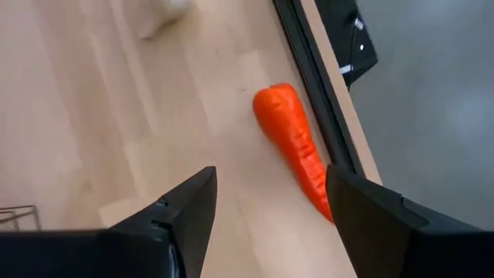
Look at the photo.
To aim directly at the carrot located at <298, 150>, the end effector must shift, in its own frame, down.
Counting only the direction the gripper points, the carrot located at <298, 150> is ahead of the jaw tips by 10.1 centimetres.
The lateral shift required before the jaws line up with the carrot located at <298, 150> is 3.3 centimetres right.
